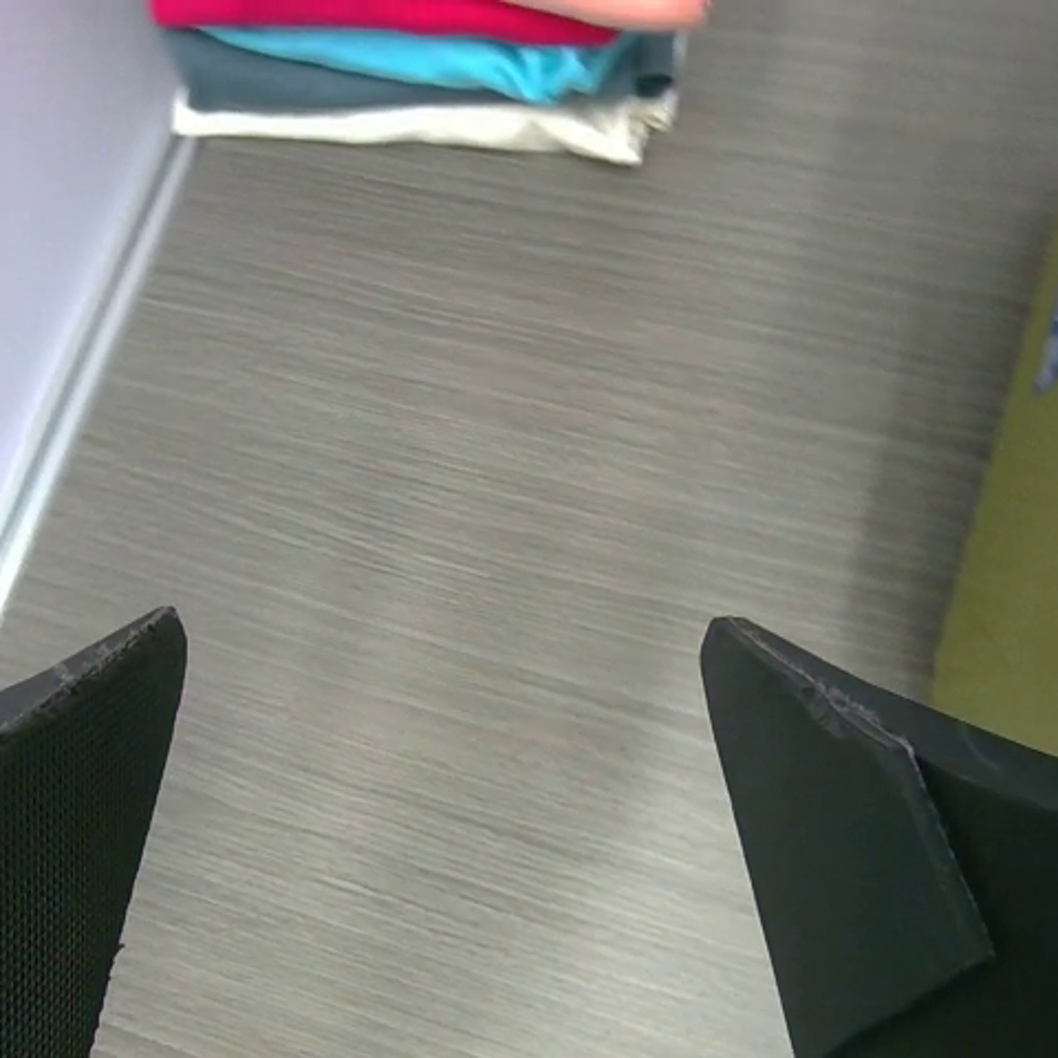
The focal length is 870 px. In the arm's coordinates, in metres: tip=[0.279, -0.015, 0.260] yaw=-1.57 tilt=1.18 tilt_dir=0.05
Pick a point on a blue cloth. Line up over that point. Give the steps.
Blue cloth: pixel (536, 76)
Where the gripper would land: (520, 739)
Offset right in the picture ~ 0.017 m
Offset up in the picture ~ 0.291 m
Picture right, in the arm's axes = (cos(yaw), sin(yaw)) = (cos(-1.57), sin(-1.57)) = (0.001, -1.000)
Picture up, in the arm's axes = (-sin(yaw), cos(yaw)) = (1.000, 0.001)
Move = offset right * picture right + offset up * picture up = 0.017 * (0.001, -1.000) + 0.291 * (1.000, 0.001) = (0.291, -0.017) m
Target = tip + move = (0.279, -0.015) + (0.291, -0.017) = (0.570, -0.032) m
Length of the move = sqrt(0.291**2 + (-0.017)**2) = 0.291 m
Already lined up (within 0.02 m)? 0.291 >= 0.02, so no
